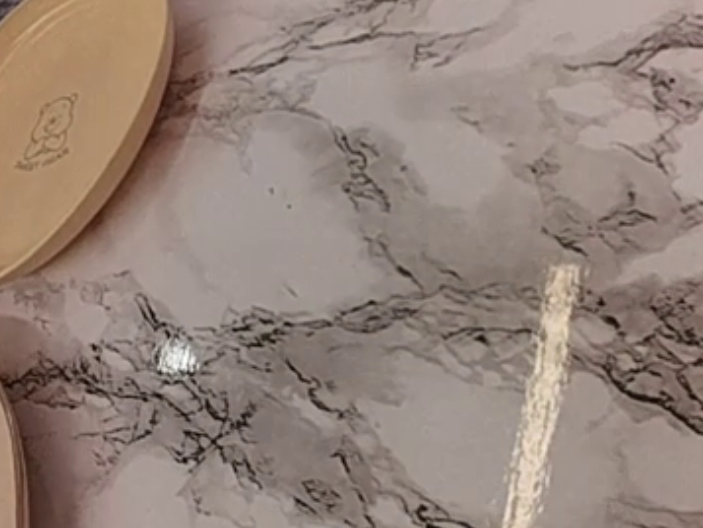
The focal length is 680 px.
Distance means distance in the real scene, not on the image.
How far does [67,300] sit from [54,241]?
0.03m

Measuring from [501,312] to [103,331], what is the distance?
6.51 inches

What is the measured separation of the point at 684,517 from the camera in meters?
0.16

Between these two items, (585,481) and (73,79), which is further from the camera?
(73,79)

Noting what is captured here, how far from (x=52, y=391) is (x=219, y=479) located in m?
0.10

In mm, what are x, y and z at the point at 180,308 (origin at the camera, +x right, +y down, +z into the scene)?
(-67, 17, 259)

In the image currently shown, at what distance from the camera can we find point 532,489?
18.2 cm

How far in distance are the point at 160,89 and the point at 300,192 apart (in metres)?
0.09

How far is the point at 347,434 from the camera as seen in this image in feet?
0.69

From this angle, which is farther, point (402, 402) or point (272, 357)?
point (272, 357)

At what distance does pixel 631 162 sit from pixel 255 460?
0.522ft

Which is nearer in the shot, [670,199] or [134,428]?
[670,199]

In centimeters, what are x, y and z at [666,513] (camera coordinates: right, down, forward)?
(8.6, 6.9, 16.4)

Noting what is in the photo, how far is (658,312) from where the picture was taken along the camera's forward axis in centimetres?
18.5

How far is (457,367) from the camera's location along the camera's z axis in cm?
20.5

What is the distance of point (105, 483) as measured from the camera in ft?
0.80

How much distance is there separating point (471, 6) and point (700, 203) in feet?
0.40

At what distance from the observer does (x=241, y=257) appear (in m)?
0.26

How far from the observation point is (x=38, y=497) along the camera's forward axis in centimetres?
25.7

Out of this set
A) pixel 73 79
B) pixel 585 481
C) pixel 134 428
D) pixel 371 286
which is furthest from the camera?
pixel 73 79

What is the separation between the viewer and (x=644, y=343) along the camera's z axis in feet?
0.60

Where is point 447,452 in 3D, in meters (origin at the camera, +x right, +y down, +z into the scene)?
(0.028, 0.056, 0.197)

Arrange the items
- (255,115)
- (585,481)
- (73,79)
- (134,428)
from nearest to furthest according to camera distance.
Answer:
(585,481) → (134,428) → (255,115) → (73,79)
